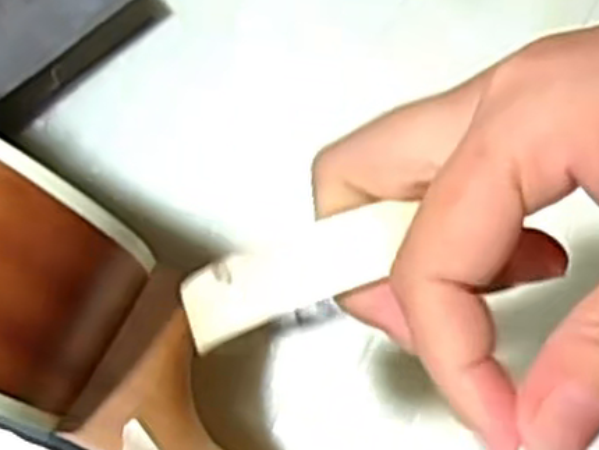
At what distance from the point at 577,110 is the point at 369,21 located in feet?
0.820

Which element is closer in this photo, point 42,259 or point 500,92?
point 500,92

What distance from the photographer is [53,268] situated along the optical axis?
27.1 centimetres

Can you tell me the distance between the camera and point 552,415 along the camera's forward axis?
180 millimetres

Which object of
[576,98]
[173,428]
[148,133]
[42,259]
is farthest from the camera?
[148,133]

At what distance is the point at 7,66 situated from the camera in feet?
1.274

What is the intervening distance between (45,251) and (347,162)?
9.5 cm

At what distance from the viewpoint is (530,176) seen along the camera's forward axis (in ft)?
0.601

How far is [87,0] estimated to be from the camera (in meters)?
0.398

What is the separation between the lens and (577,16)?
1.358 ft

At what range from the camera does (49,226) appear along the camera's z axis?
0.884 ft

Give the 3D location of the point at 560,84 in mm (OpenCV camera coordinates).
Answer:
(47, -25, 181)

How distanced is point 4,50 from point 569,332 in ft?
0.891

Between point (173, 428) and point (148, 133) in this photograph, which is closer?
point (173, 428)

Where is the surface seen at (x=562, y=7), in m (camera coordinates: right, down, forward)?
(0.107, -0.089, 0.415)

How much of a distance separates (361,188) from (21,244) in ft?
0.326

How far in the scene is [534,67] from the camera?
7.29 inches

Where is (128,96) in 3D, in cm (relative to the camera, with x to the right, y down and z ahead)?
(-6.8, -5.1, 41.4)

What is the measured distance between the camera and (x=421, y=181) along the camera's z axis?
209mm

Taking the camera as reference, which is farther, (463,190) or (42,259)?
(42,259)

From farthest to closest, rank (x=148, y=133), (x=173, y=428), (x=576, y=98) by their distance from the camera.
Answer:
(x=148, y=133)
(x=173, y=428)
(x=576, y=98)

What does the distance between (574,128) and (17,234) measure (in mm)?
149

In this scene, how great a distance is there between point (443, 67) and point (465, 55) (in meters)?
0.010
